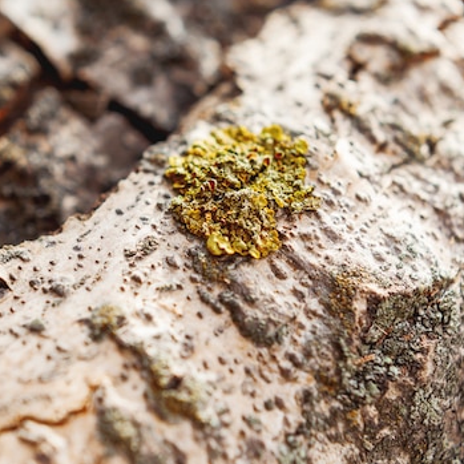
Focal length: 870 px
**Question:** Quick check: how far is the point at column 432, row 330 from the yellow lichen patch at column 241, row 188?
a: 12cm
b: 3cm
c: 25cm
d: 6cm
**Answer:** b

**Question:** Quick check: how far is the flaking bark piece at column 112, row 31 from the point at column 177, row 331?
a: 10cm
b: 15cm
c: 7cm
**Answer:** c

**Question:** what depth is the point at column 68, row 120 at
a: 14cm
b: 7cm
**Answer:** a

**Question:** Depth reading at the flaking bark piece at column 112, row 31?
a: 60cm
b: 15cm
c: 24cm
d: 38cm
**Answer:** b

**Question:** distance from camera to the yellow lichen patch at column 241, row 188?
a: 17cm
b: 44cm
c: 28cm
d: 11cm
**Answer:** d

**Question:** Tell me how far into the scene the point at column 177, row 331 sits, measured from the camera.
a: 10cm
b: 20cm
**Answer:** a

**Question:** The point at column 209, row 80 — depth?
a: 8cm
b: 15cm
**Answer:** b

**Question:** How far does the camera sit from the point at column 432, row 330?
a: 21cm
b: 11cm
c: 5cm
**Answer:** b

